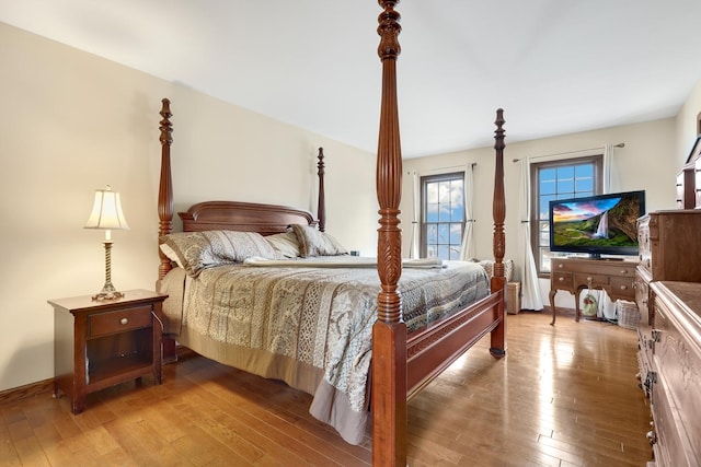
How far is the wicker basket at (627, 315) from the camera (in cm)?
374.9
